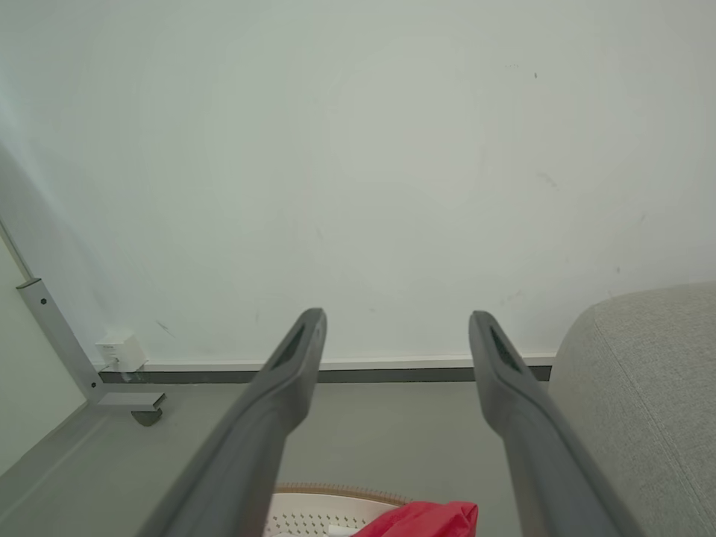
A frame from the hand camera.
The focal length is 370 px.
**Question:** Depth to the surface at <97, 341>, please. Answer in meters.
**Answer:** Maybe 1.032 m.

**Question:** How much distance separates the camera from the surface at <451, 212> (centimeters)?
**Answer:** Somewhere near 65.7 cm.

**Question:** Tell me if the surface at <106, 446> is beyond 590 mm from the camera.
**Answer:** Yes

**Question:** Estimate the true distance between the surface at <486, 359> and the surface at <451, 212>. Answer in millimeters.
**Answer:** Around 600 mm, point to point.

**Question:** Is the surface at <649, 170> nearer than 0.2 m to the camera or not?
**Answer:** No

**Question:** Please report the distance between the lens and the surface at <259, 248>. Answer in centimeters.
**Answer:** Depth: 79.3 cm.

